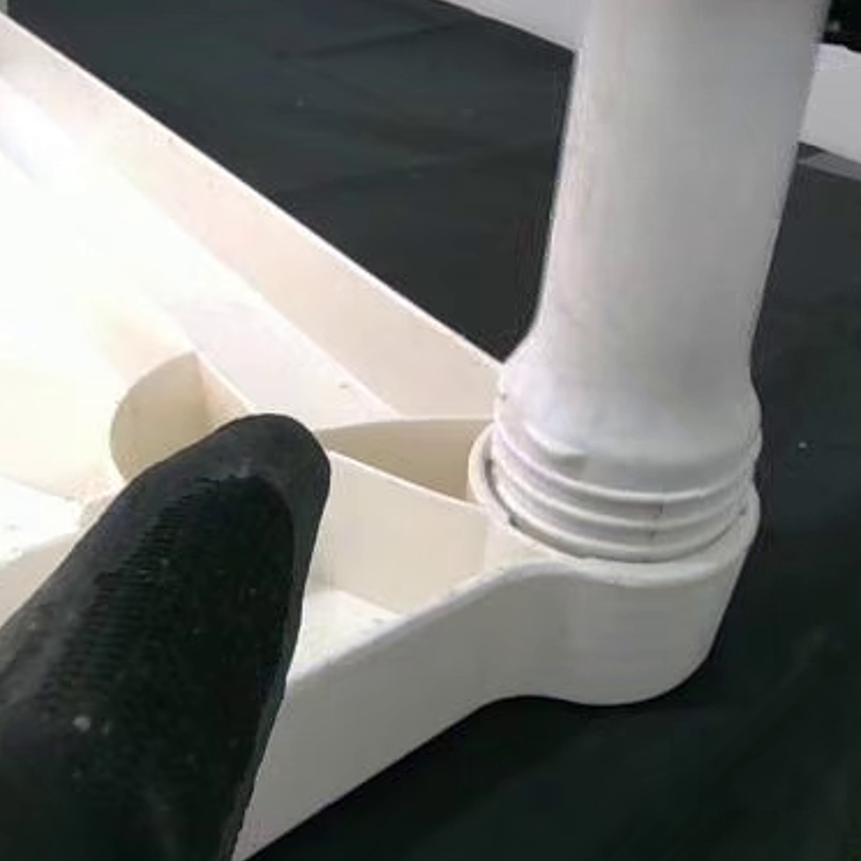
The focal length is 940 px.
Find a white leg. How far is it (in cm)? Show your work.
Location: (626, 439)
Edges: (551, 237), (768, 270)
Apparent size = √((768 - 551)² + (270 - 237)²) = 219 px
Physical size ≈ 4.2 cm
Depth = focal length · physical size / apparent size = 940 · 4.2 / 219 = 18.0 cm
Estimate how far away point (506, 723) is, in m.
0.21
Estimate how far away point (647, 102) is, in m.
0.16
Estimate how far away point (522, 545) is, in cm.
20.2
